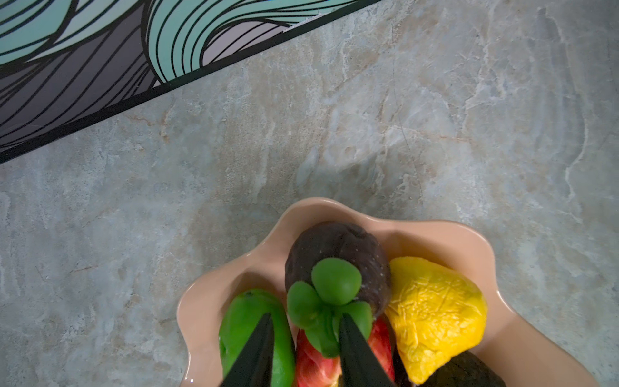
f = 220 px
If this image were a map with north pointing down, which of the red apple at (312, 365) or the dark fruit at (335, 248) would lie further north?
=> the red apple
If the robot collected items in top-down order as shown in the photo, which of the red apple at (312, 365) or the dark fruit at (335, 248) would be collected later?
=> the red apple
